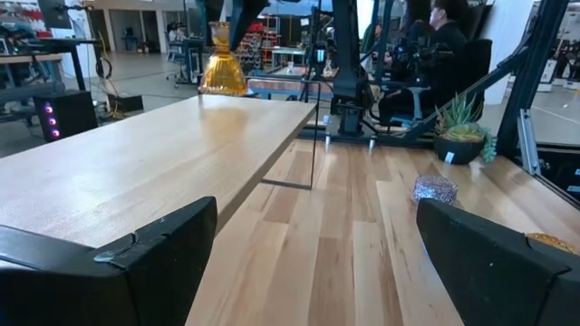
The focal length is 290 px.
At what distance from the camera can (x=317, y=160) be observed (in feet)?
2.087

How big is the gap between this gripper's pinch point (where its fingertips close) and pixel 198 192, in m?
0.113

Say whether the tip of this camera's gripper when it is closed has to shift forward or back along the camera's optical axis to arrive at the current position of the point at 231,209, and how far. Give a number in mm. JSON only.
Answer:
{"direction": "forward", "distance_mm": 78}

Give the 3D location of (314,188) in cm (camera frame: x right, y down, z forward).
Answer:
(3.8, 4.1, 51.6)

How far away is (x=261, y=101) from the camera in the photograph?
1.534 feet

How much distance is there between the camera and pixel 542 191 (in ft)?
1.738

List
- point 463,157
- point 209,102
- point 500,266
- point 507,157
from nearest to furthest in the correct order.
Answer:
point 500,266 < point 209,102 < point 463,157 < point 507,157

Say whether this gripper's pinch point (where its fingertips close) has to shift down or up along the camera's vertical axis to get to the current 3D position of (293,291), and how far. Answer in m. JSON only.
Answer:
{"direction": "down", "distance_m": 0.113}

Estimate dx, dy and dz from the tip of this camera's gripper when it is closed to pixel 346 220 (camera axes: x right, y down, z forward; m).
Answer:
(0.069, 0.062, 0.319)

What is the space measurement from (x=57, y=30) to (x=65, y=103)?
92.9 cm

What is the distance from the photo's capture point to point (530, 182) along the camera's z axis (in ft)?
1.852

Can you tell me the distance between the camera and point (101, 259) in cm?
6.1

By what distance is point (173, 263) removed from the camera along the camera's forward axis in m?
0.076

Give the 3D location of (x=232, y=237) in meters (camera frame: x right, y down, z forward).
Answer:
(-0.078, 0.095, 0.385)

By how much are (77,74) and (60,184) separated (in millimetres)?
3911

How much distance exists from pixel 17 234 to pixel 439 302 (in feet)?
1.097

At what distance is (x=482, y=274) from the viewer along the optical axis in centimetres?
7.5

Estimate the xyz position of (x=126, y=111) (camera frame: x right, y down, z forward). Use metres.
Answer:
(-1.957, -0.632, 3.442)

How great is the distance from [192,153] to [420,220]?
20.7 cm

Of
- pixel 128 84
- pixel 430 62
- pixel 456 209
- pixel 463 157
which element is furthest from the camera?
pixel 128 84

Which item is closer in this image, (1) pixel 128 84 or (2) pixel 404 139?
(2) pixel 404 139

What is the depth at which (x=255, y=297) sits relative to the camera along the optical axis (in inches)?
11.67

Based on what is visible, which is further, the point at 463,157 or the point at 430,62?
the point at 430,62

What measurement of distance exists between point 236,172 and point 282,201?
254mm

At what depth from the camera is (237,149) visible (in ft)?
0.888

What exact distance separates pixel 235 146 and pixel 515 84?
663mm

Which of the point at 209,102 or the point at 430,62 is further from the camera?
the point at 430,62
